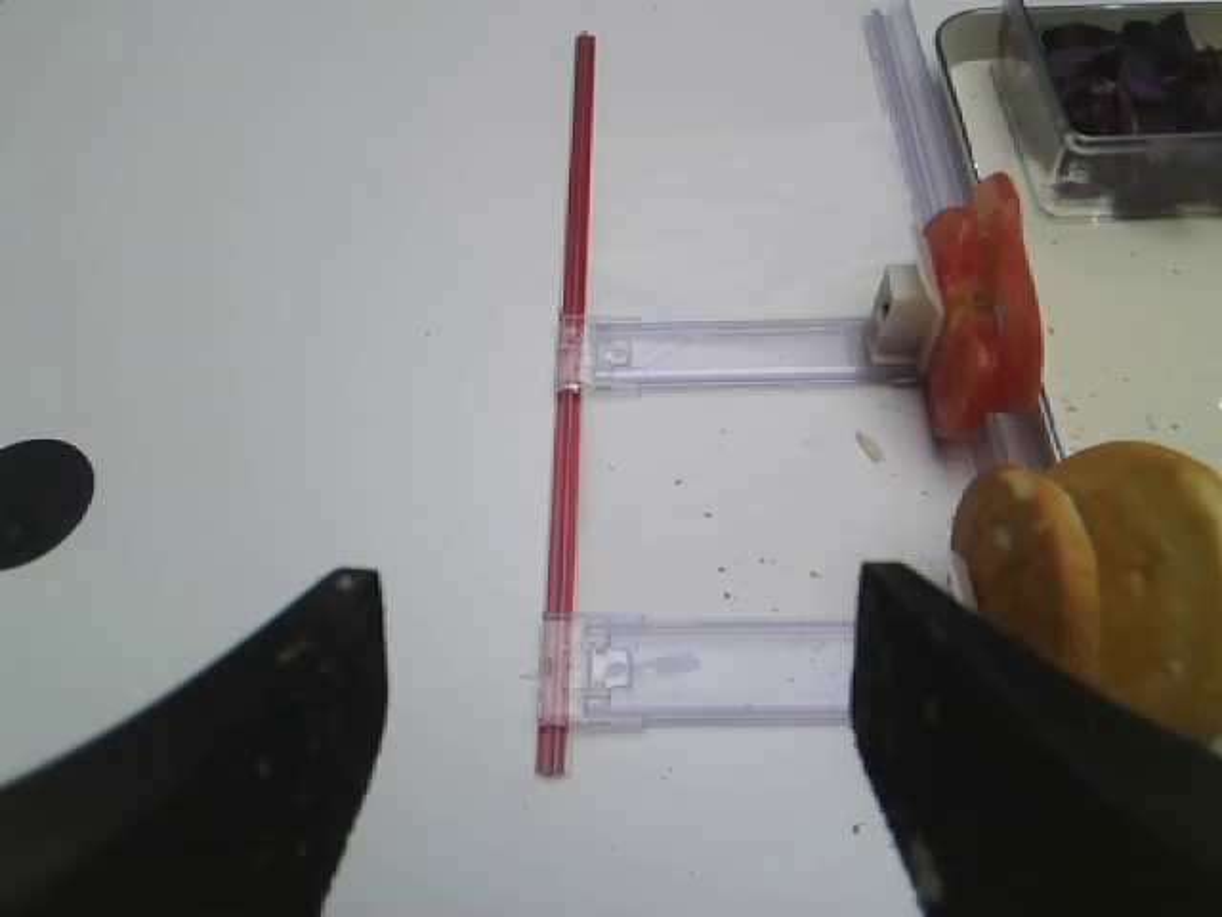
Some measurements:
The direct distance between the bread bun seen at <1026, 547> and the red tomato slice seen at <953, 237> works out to 14.4 cm.
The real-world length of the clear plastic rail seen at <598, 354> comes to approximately 13.1 cm.
